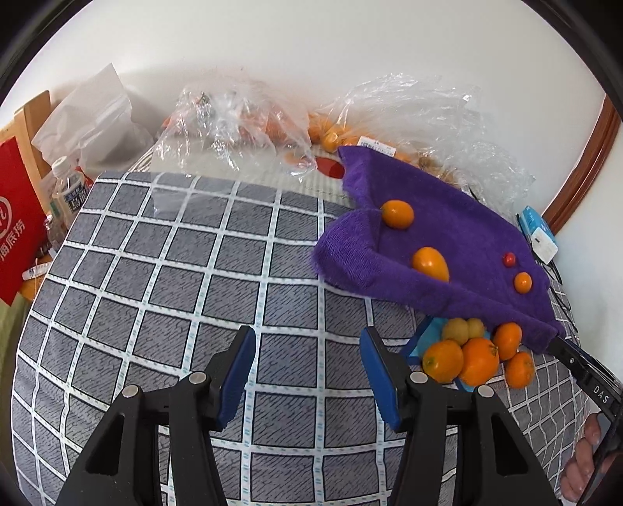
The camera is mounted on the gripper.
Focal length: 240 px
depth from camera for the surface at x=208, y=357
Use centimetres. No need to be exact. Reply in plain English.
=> The z-distance from the camera to the surface at x=208, y=357 is 13 cm.
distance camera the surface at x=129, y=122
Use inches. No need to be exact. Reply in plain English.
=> The surface at x=129, y=122 lies at roughly 11 in from the camera.
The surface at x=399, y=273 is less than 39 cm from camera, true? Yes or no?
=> Yes.
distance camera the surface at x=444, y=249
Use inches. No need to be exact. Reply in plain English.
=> Measured from the camera, the surface at x=444, y=249 is 10 in away.
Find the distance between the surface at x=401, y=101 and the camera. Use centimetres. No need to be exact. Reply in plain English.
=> Relative to the camera, the surface at x=401, y=101 sits at a depth of 29 cm.
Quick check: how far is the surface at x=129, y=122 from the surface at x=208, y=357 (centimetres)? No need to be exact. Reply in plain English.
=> In the real scene, the surface at x=129, y=122 and the surface at x=208, y=357 are separated by 42 cm, point to point.
